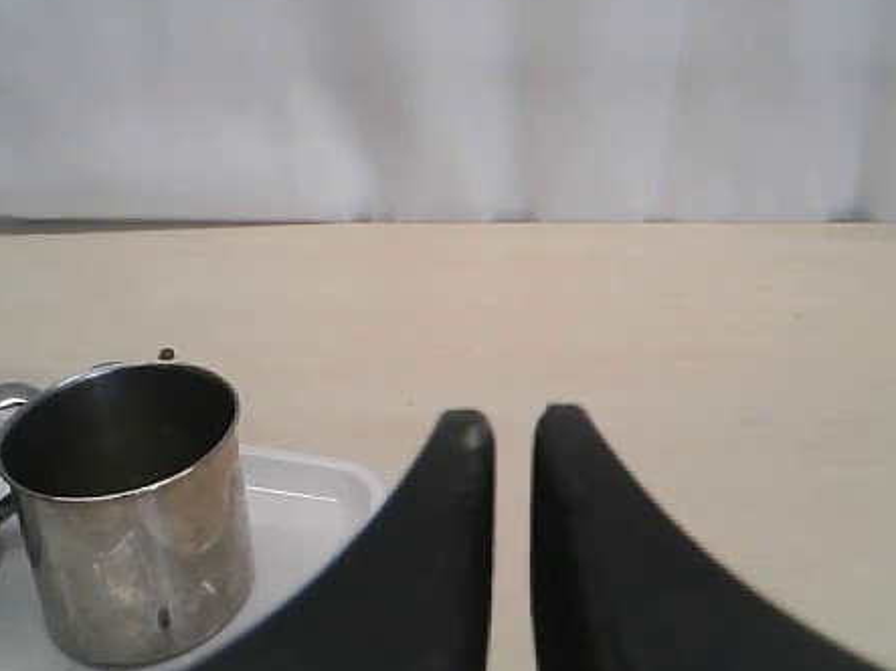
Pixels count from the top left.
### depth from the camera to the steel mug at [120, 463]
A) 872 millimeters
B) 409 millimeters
B)

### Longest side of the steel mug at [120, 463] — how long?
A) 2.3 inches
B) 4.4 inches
B)

